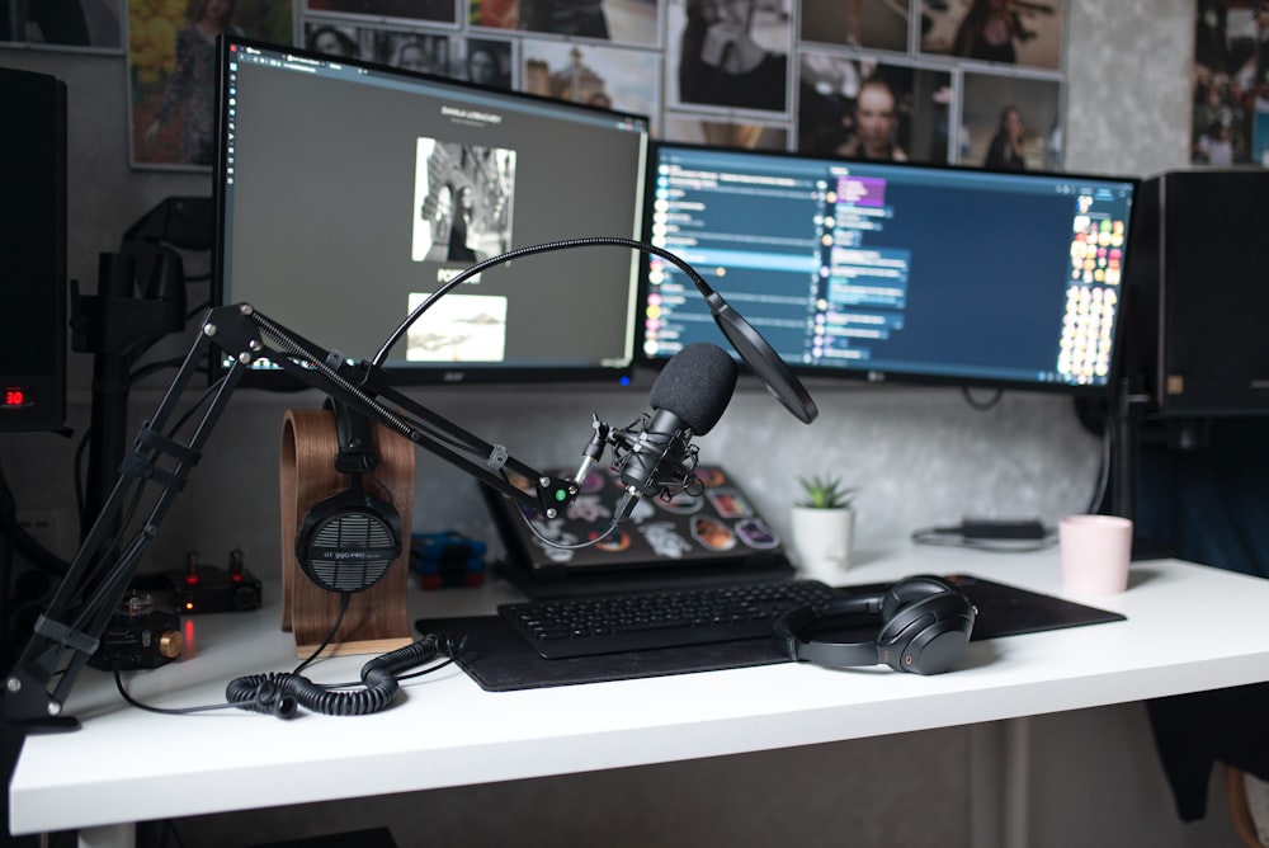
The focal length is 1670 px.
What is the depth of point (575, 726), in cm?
159.4
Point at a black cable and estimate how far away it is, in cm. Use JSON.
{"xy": [322, 695], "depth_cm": 162.7}
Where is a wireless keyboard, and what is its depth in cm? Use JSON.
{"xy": [657, 616], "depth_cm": 190.0}
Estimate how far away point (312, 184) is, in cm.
196.9
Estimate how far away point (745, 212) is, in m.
2.32
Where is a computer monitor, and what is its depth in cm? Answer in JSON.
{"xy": [892, 265], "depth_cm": 237.0}
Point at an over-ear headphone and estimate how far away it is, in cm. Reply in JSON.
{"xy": [901, 634], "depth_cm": 174.1}
